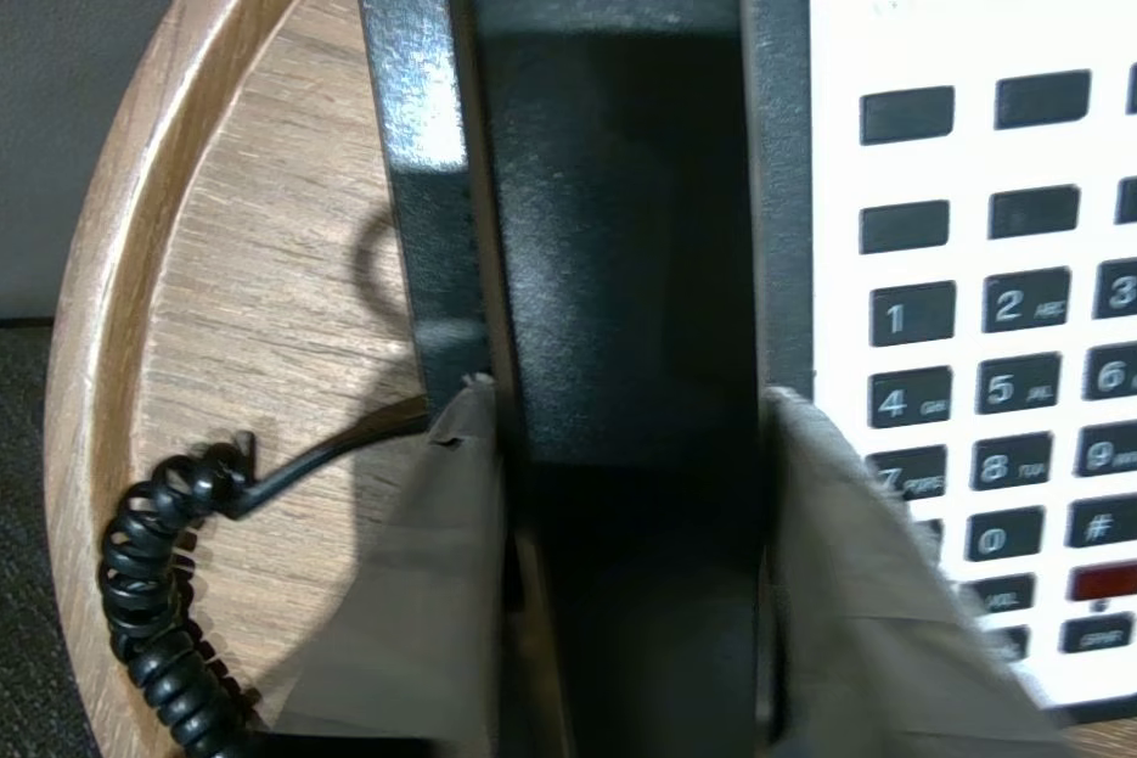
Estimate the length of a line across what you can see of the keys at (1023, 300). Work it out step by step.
Actual size ~ 1.6 cm
Opposite edges: (986, 305), (1068, 295)
Size in pixels = sqrt((1068 - 986)**2 + (305 - 295)**2) = 83 px
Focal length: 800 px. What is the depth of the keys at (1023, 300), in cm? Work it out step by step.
Depth = focal length * actual size / size in pixels = 800 * 1.6 / 83 = 15.4 cm
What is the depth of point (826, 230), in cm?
14.9
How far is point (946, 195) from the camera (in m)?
0.15
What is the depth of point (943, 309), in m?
0.16
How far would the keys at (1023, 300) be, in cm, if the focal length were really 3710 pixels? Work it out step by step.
Depth = focal length * actual size / size in pixels = 3710 * 1.6 / 83 = 71.5 cm
